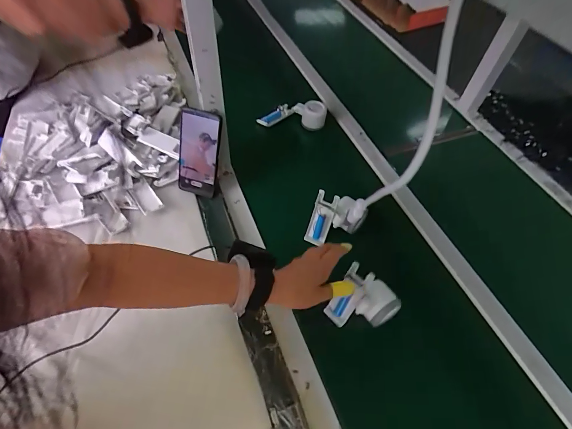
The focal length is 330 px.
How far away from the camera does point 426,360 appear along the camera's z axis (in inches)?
28.01

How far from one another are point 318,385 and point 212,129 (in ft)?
1.471

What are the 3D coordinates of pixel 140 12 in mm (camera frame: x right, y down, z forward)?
(-230, -319, 517)

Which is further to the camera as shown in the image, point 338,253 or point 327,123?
point 327,123

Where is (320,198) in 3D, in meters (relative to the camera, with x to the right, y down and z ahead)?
(0.062, -0.029, 0.588)

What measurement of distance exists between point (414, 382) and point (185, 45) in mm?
800

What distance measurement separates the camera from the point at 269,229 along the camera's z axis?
1098 millimetres

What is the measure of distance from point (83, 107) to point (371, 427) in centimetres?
91.5

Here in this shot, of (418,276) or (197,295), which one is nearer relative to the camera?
(197,295)

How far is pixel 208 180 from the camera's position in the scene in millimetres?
632

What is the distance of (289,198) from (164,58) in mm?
549

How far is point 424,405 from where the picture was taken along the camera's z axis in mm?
709

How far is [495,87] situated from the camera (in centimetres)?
91.1

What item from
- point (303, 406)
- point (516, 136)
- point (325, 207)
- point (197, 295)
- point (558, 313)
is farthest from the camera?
point (516, 136)

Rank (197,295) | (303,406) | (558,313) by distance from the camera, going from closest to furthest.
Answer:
(197,295), (303,406), (558,313)

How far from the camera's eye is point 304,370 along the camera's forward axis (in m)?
0.491

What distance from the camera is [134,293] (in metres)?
0.375

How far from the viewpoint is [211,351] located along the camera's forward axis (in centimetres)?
48.0

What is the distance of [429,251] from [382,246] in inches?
3.47

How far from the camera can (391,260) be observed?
675mm

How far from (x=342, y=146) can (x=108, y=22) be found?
530mm

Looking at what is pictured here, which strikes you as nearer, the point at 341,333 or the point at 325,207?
the point at 325,207

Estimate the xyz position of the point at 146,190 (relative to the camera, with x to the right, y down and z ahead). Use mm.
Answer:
(-281, -49, 660)
